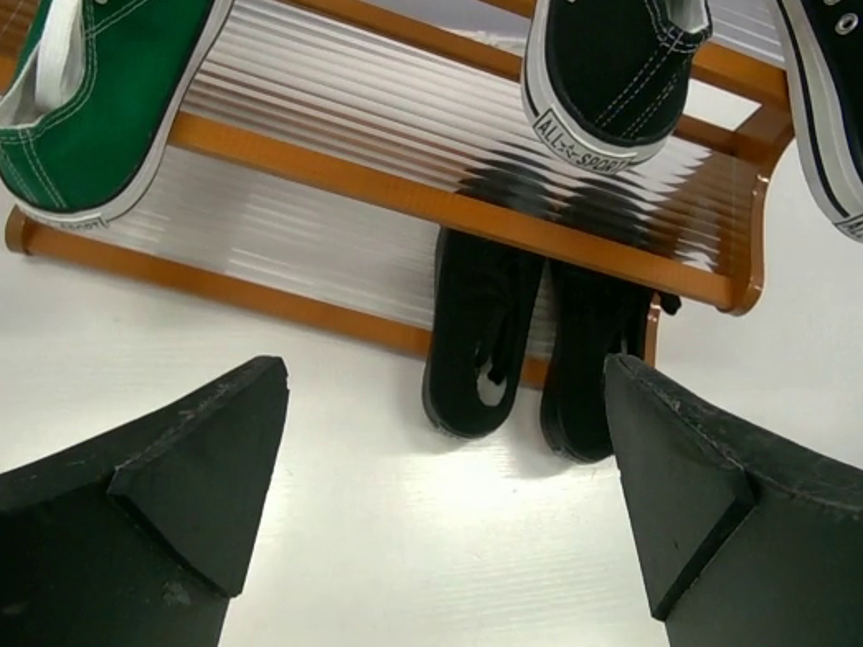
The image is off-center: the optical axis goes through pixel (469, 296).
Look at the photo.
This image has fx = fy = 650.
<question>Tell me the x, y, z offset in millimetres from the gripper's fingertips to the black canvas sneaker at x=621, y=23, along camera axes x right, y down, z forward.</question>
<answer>(57, -108, 68)</answer>
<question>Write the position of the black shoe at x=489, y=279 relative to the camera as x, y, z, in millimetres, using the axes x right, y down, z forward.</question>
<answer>(14, -12, 461)</answer>
